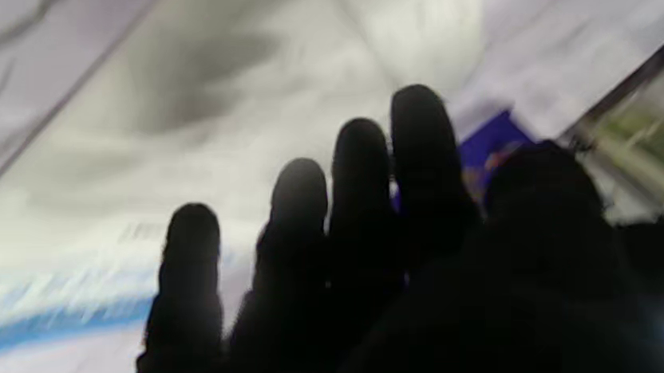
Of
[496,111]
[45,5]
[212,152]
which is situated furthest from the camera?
[496,111]

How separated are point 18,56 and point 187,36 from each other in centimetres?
4.6

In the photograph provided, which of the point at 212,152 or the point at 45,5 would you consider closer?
the point at 45,5

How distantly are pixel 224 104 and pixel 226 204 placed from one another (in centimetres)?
8.7

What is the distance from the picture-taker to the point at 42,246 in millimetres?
158

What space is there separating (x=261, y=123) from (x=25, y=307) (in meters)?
0.130

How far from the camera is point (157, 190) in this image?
18.1 cm

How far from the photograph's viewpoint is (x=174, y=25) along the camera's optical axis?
0.120 meters

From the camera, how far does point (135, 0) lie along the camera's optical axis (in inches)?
4.14

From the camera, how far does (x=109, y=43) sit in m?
0.110

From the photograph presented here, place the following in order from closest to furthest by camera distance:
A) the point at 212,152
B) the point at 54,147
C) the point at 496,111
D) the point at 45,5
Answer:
the point at 45,5
the point at 54,147
the point at 212,152
the point at 496,111

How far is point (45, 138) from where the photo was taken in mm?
119

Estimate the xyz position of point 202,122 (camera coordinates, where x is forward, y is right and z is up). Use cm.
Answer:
(16.6, -5.1, 2.5)

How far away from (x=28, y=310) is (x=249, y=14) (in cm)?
16.3

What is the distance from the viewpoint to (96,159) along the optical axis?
142 millimetres

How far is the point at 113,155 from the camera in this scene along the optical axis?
14.5 cm

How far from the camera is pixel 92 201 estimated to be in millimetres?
157

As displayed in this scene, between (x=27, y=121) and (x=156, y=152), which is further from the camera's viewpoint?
(x=156, y=152)

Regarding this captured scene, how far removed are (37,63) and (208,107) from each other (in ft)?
0.218

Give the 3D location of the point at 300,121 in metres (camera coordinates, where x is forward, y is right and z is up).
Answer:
(0.220, -0.017, 0.033)

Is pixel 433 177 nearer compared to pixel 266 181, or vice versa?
pixel 433 177

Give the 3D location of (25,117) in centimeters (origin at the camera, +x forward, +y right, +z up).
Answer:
(11.0, -8.4, 1.9)

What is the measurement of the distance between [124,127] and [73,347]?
7.04 inches
